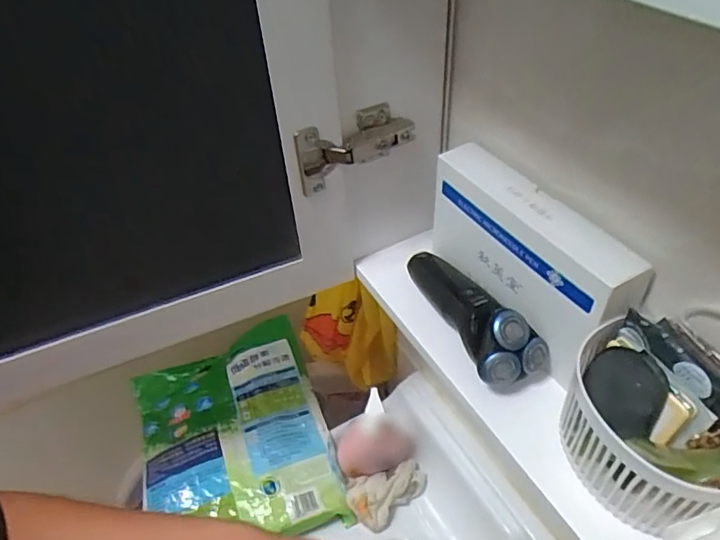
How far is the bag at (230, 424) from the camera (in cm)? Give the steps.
Edges: (252, 327), (313, 530)
Physical size ≈ 30.0 cm
Size in the image = √((313 - 252)² + (530 - 327)²) = 212 px
Focal length ≈ 530 px
Depth = focal length × physical size / size in the image = 530 × 30.0 / 212 = 75.0 cm
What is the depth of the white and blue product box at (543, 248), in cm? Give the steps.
Edges: (439, 155), (613, 318)
Physical size ≈ 19.6 cm
Size in the image = √((613 - 439)² + (318 - 155)²) = 238 px
Depth = focal length × physical size / size in the image = 530 × 19.6 / 238 = 43.6 cm
